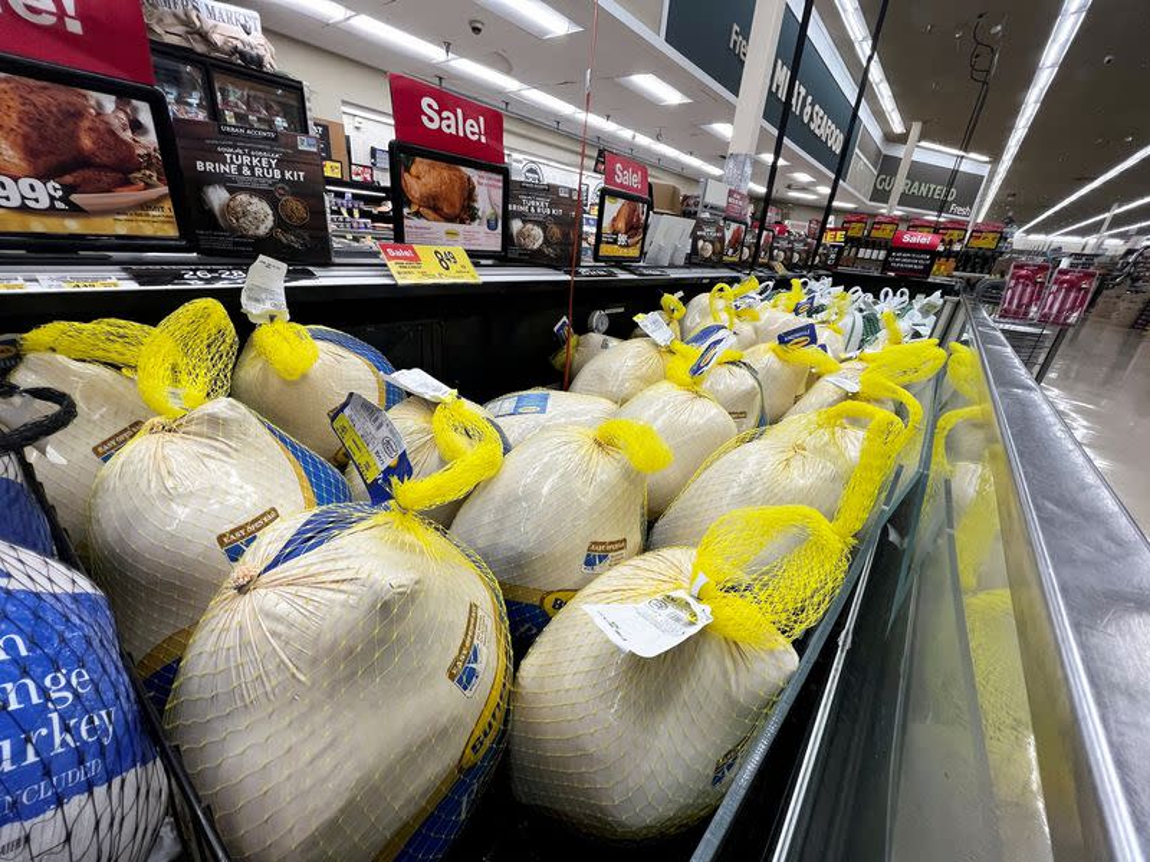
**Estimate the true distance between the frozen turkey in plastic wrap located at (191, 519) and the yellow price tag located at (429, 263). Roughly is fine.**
About 0.59 m.

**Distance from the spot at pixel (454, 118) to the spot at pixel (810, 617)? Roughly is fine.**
About 1.03 m.

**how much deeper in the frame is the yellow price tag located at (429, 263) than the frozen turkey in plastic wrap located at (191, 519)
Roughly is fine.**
About 0.42 m.

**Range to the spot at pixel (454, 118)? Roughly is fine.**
About 1.10 m.

